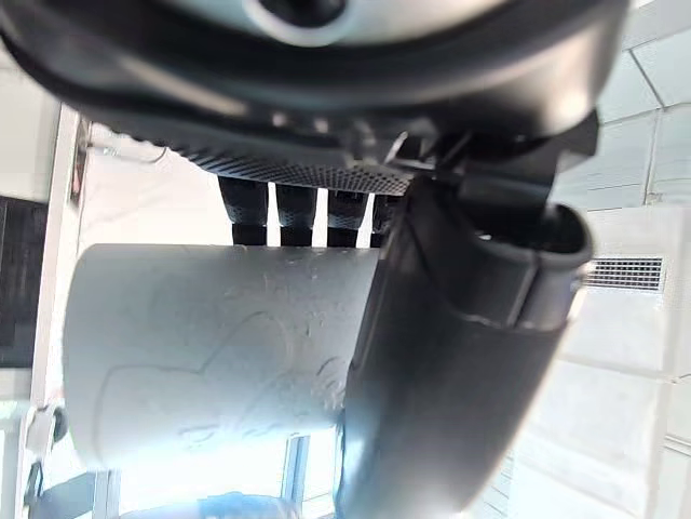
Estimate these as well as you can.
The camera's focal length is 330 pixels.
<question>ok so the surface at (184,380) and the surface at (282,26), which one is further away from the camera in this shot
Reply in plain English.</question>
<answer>Between the surface at (184,380) and the surface at (282,26), the more distant from the lens is the surface at (184,380).</answer>
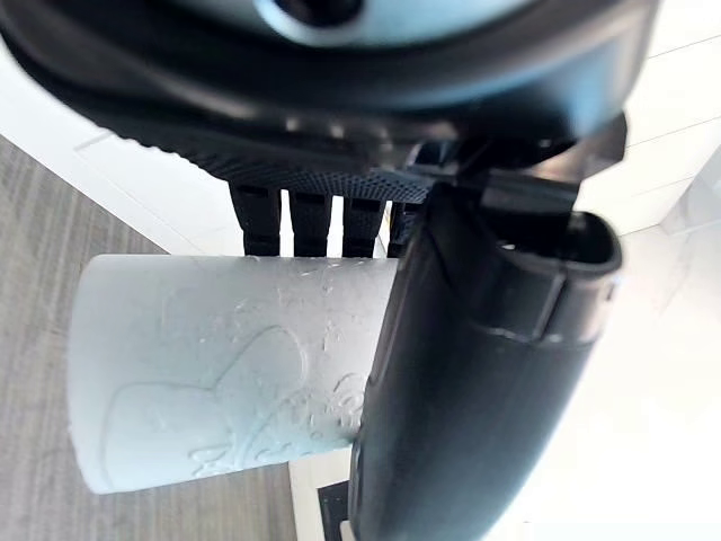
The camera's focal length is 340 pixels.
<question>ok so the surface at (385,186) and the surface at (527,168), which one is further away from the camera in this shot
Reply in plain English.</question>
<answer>Between the surface at (385,186) and the surface at (527,168), the more distant from the lens is the surface at (385,186).</answer>
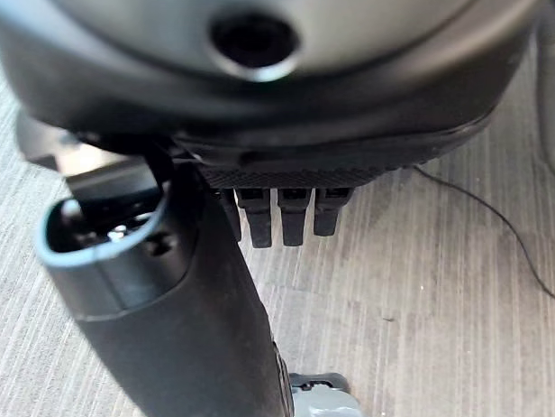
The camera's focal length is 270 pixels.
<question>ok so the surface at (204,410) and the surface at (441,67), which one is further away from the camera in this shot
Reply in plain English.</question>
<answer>Between the surface at (204,410) and the surface at (441,67), the more distant from the lens is the surface at (204,410).</answer>
